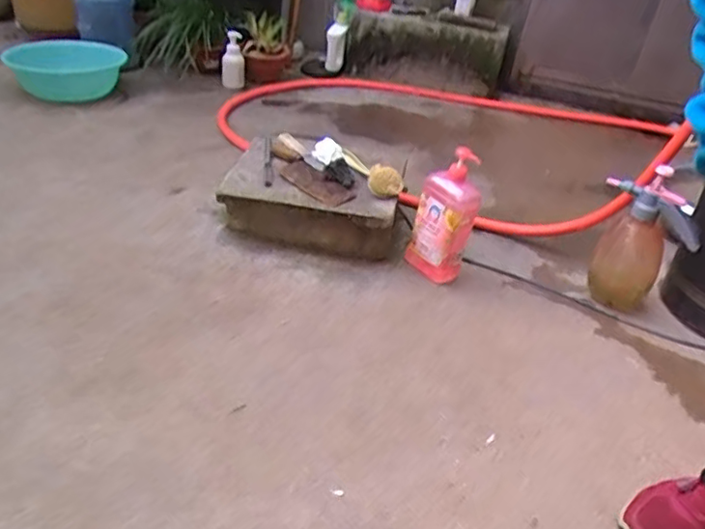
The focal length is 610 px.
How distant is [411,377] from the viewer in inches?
41.96

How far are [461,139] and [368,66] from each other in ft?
1.887

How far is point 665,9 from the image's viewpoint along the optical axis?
2.428 metres

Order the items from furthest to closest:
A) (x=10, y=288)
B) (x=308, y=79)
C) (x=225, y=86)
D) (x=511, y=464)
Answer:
(x=308, y=79)
(x=225, y=86)
(x=10, y=288)
(x=511, y=464)

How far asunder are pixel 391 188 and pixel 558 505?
0.698 m

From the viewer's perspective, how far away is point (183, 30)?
6.640 ft

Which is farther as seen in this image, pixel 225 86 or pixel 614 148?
pixel 614 148

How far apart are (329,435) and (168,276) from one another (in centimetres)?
50.3

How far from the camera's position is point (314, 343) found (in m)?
1.125

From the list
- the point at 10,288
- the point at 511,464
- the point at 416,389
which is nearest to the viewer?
the point at 511,464

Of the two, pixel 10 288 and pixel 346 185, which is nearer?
pixel 10 288

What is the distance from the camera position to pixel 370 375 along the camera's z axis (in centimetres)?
106.1

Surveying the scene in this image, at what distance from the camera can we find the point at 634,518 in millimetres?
832

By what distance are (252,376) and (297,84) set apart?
150.3 cm

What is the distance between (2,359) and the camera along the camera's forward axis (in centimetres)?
99.3

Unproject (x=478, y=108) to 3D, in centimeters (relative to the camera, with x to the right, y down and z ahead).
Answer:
(48.5, -60.1, 234.2)

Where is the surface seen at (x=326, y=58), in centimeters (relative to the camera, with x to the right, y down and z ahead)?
(-10.2, -82.3, 242.7)

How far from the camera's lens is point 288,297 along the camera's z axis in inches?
47.72

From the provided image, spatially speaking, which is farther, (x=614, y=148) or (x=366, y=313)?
(x=614, y=148)

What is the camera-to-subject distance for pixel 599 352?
1197mm

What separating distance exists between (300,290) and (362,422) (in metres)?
0.354

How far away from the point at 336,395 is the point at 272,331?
0.193m

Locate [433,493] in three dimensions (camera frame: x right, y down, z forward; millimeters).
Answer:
(115, 328, 869)
